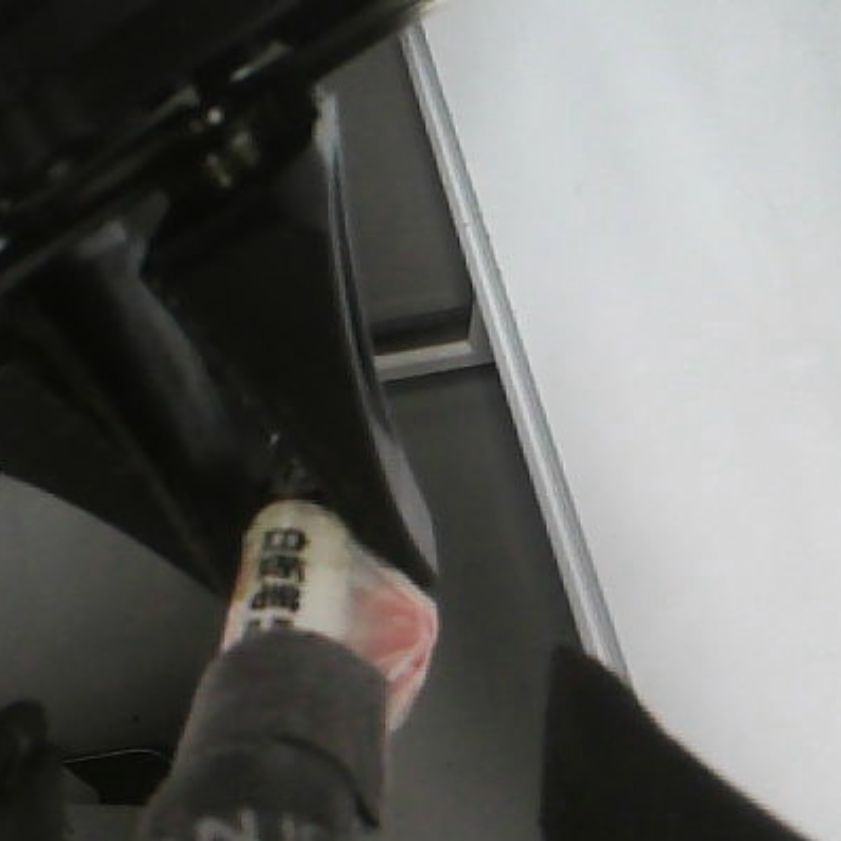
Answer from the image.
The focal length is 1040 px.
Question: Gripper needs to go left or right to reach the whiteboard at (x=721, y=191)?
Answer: right

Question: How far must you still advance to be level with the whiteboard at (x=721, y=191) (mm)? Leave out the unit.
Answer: 307

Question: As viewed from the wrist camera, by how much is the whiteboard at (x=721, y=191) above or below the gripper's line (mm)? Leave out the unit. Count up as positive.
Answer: +36

